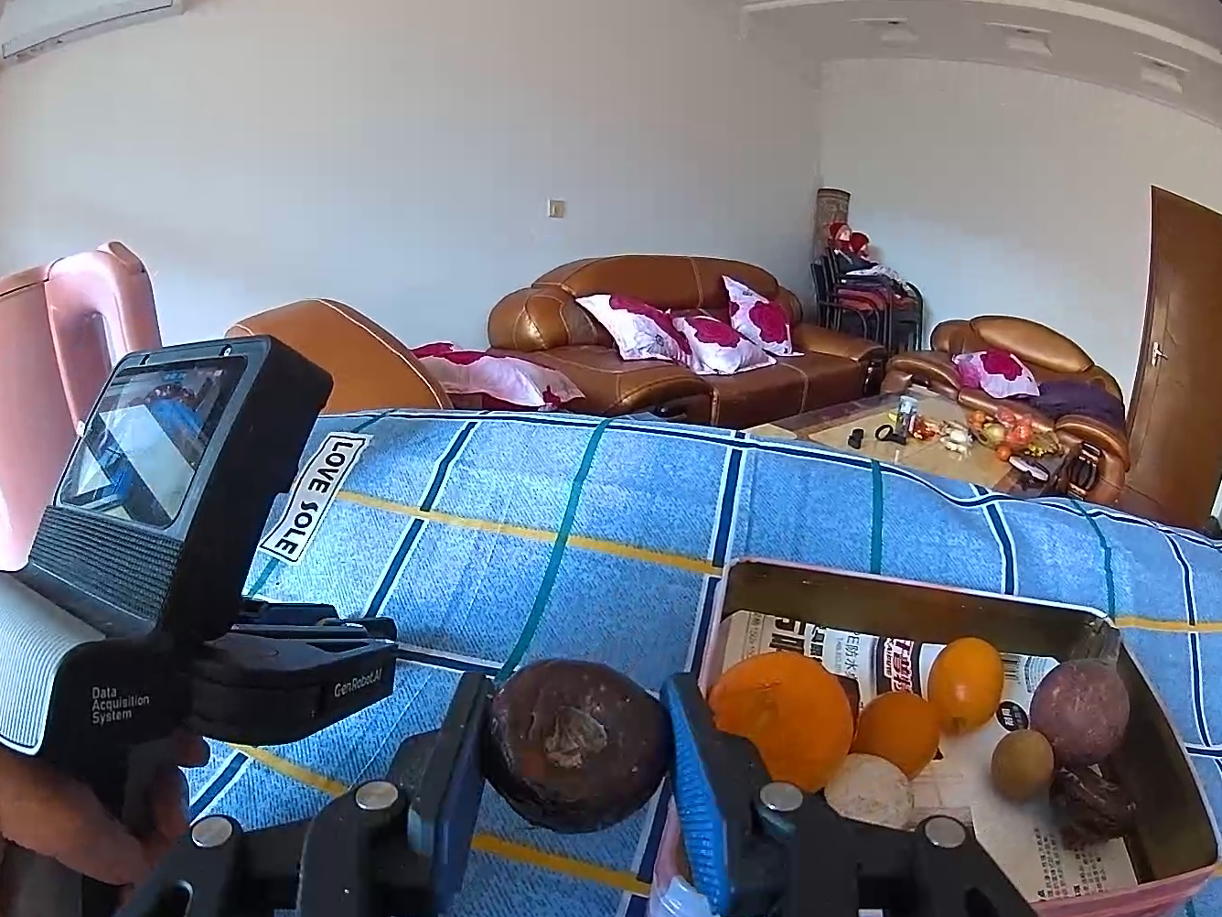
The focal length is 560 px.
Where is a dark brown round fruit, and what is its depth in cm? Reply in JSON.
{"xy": [578, 744], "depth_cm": 10.0}
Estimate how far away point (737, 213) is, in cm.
301.1
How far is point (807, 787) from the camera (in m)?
0.13
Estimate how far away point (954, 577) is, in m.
0.23
